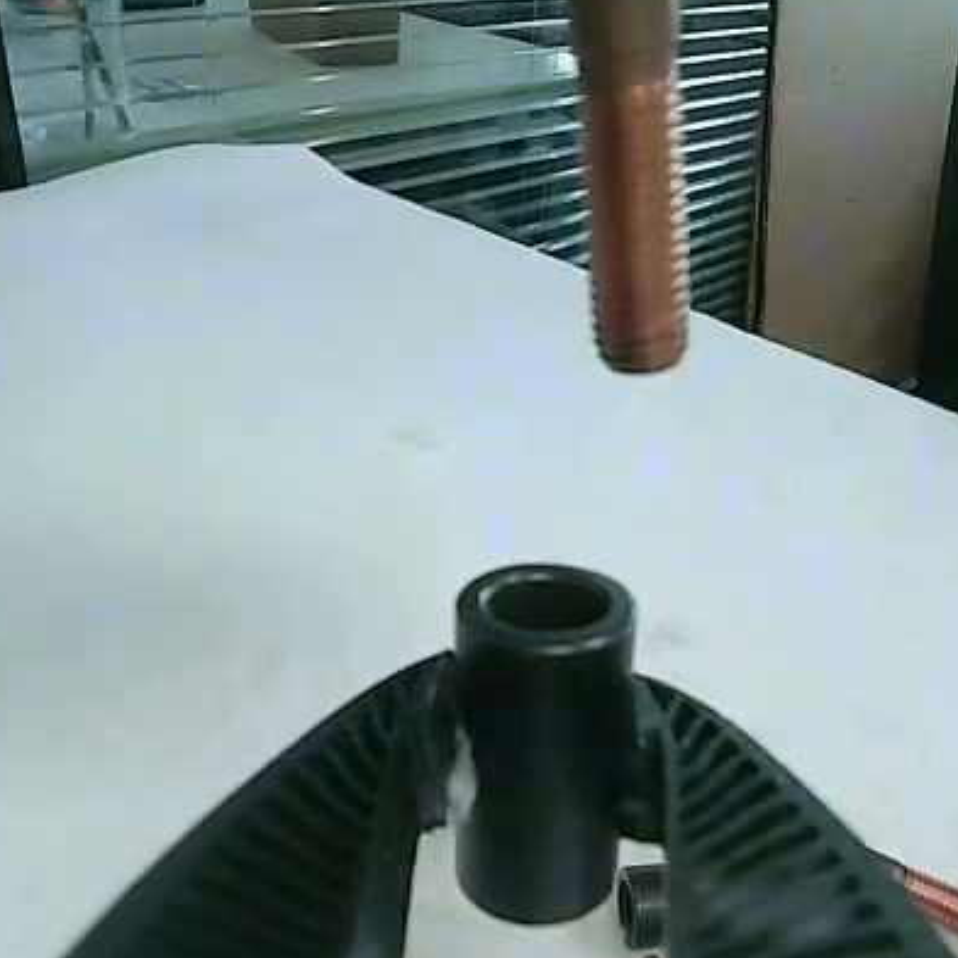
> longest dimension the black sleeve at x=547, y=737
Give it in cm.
~4.2cm
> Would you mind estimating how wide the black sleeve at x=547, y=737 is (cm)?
~1.9cm
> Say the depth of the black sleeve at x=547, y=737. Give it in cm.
~12.1cm
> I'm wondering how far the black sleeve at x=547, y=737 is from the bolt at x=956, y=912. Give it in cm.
~17.1cm
